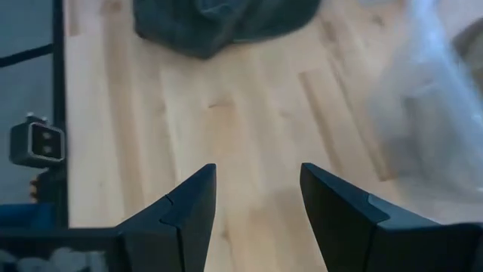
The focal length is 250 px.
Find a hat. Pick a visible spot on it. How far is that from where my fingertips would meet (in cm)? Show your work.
Where the fingertips would meet: at (264, 178), depth ≈ 10.9 cm
Hat: at (226, 22), depth ≈ 30.0 cm
Ahead = object depth - fingertip depth = 30.0 - 10.9 = 19.1 cm
Right of the fingertips ≈ -2.8 cm
Down from the fingertips ≈ -15.8 cm
Distance = √(ahead² + right² + down²) = √(19.1² + (-2.8)² + (-15.8)²) = 24.9 cm
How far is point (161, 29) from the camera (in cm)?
31.0
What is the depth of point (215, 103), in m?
0.32
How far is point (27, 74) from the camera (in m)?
0.37
